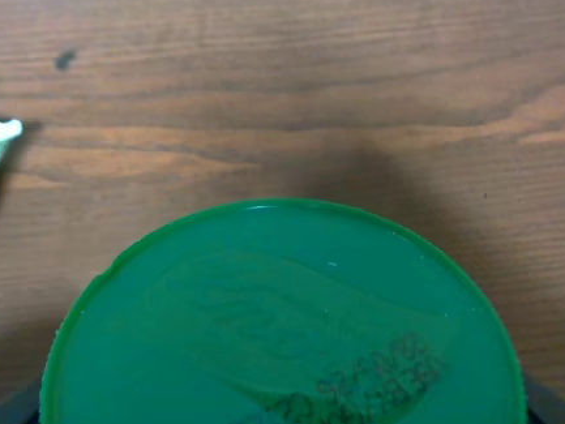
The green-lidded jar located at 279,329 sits 63 mm from the camera.
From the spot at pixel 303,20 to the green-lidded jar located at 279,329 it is 239 mm.
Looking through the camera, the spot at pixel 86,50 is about 251 mm away.
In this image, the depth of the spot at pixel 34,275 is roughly 202 mm.
